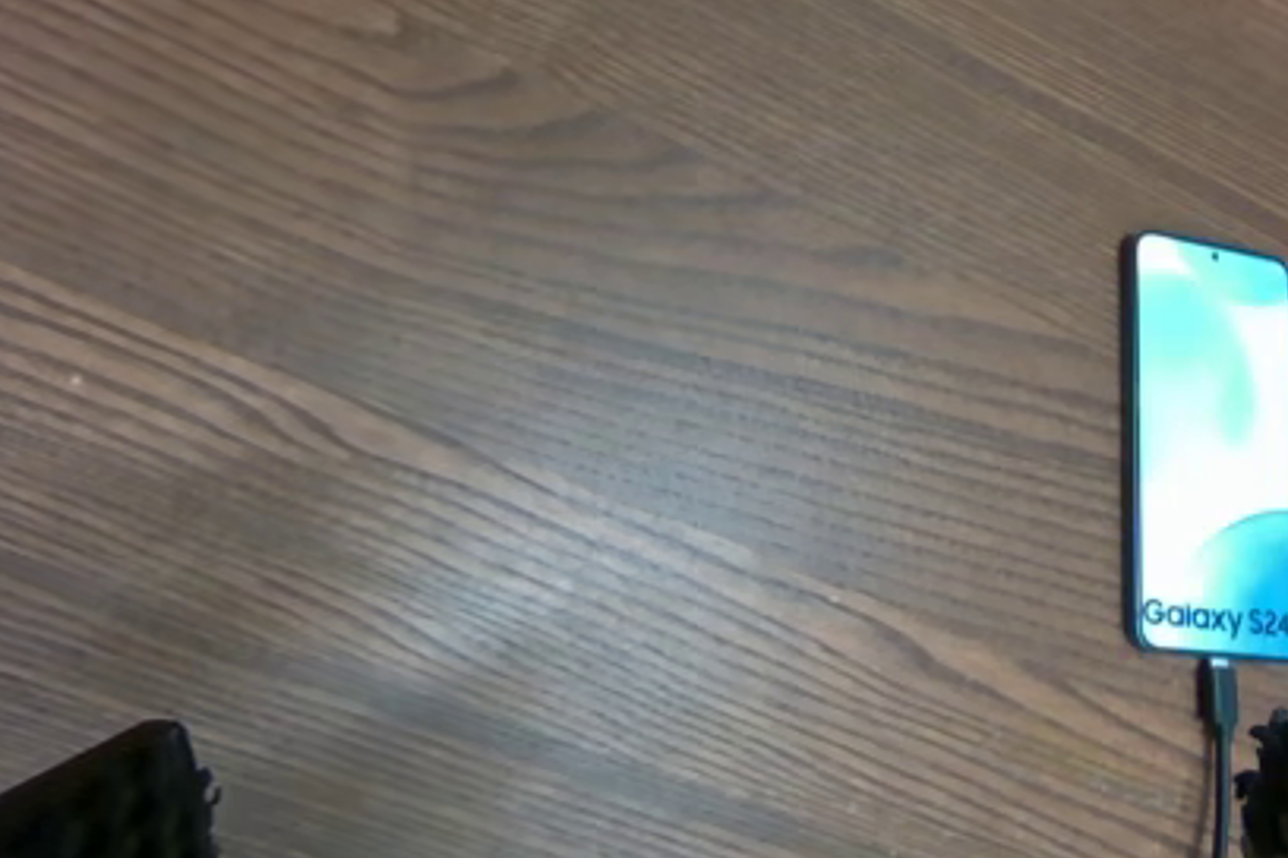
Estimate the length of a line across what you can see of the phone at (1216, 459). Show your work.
True size ≈ 15.6 cm
Edge pixels: (1213, 243), (1219, 653)
Size in pixels = √((1219 − 1213)² + (653 − 243)²) = 410 px
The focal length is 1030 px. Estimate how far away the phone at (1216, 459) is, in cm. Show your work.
Distance from the camera = focal length × true size ÷ size in pixels = 1030 × 15.6 ÷ 410 = 39.2 cm
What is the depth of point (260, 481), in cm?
29.0
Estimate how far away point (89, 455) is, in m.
0.278
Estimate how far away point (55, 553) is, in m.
0.271
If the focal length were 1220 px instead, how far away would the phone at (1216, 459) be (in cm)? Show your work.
Distance from the camera = focal length × true size ÷ size in pixels = 1220 × 15.6 ÷ 410 = 46.4 cm
